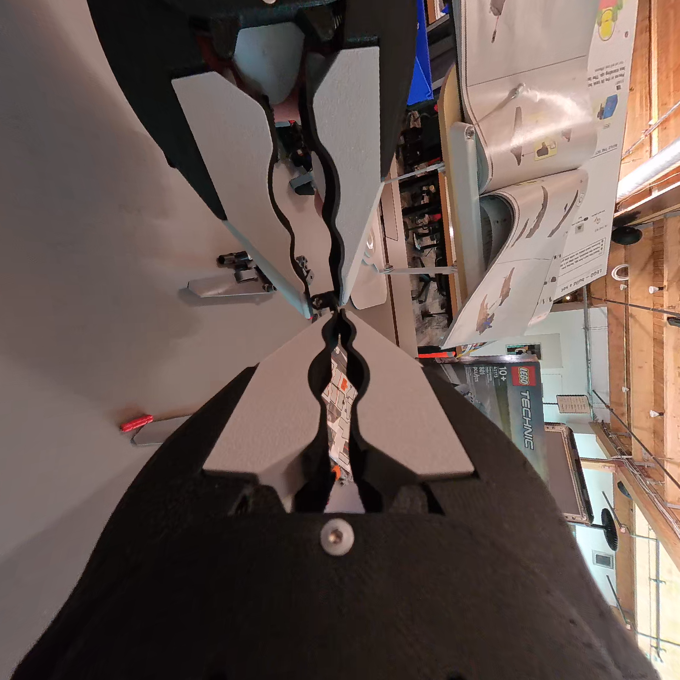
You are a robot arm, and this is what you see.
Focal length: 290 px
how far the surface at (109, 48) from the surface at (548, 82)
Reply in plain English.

Somewhere around 472 millimetres.

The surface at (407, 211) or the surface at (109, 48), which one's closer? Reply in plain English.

I'd say the surface at (109, 48).

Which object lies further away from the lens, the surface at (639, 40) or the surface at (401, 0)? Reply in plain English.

My answer is the surface at (639, 40).

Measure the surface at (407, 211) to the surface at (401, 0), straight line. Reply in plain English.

Estimated: 2169 millimetres.

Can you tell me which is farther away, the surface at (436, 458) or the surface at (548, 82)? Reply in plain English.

The surface at (548, 82) is the more distant one.

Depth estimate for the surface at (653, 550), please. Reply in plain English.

4931 millimetres or so.

